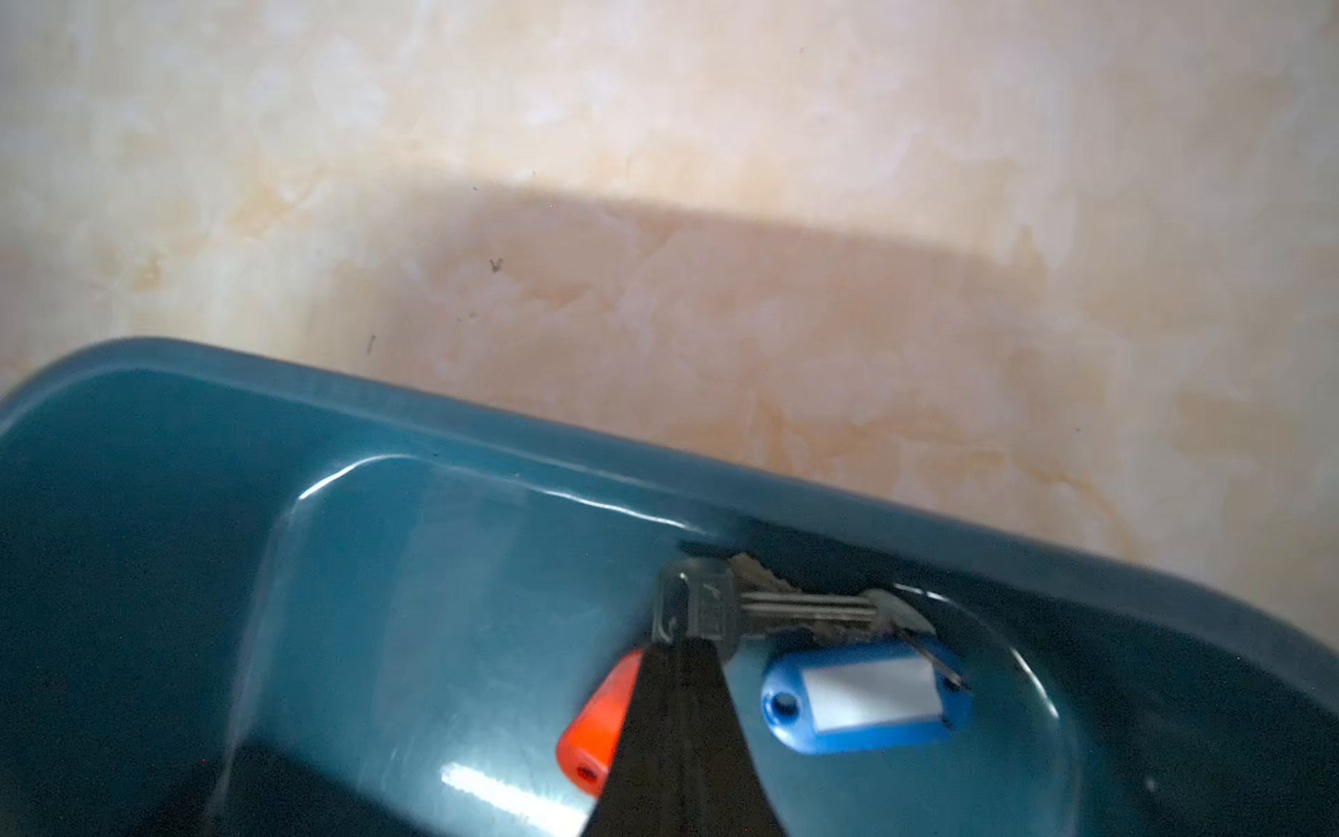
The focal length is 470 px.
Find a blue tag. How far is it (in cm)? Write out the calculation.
Location: (853, 699)
Edge pixels: (761, 708), (966, 686)
Span in pixels = sqrt((966 - 761)^2 + (708 - 686)^2) = 206 px
True span ≈ 4.5 cm
Distance from the camera = focal length * true span / span in pixels = 470 * 4.5 / 206 = 10.3 cm
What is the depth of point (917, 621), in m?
0.109
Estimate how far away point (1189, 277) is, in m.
0.116
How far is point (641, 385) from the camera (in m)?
0.136
